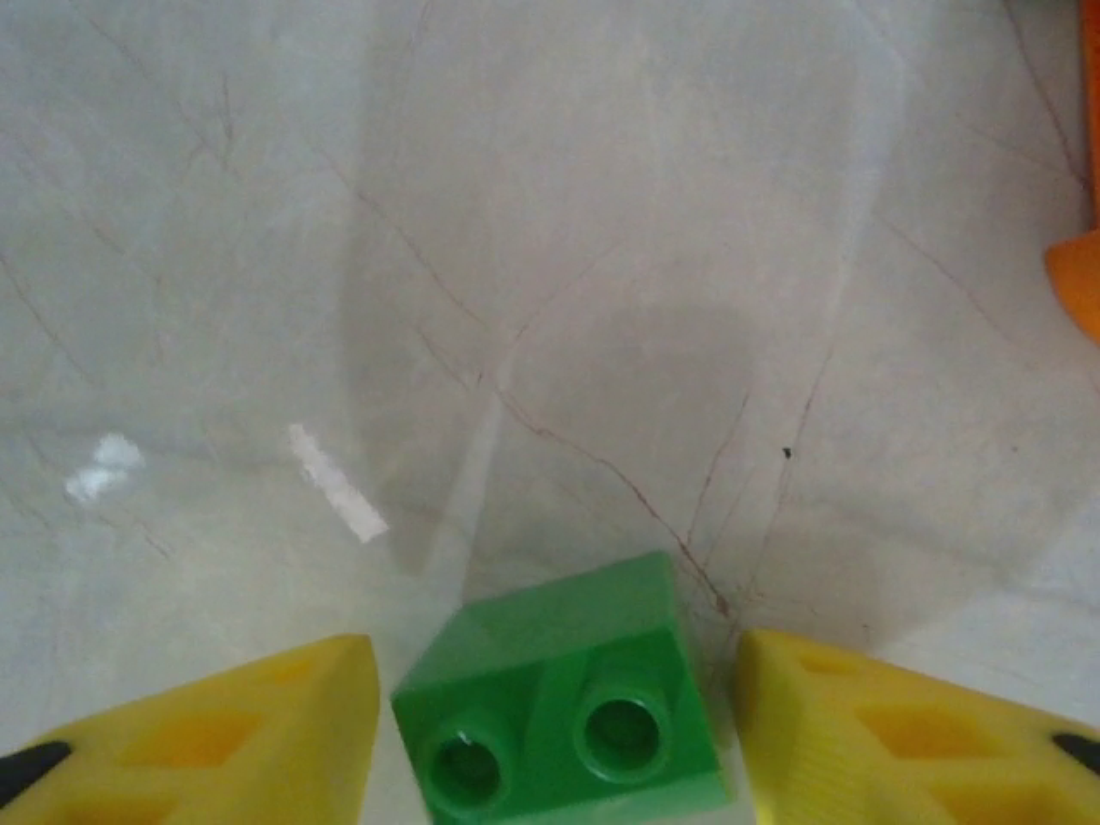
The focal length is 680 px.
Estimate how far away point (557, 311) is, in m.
0.095
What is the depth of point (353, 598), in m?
0.101
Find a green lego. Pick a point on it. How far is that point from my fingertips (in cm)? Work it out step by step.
Where the fingertips would meet: pixel (552, 669), depth ≈ 9.3 cm
Green lego: pixel (557, 703), depth ≈ 7.2 cm
Ahead = object depth − fingertip depth = 7.2 − 9.3 = -2.1 cm
Right of the fingertips ≈ 0.0 cm
Down from the fingertips ≈ -0.4 cm
Straight-line distance = √(ahead² + right² + down²) = √((-2.1)² + 0.0² + (-0.4)²) = 2.1 cm
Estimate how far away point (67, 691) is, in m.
0.109
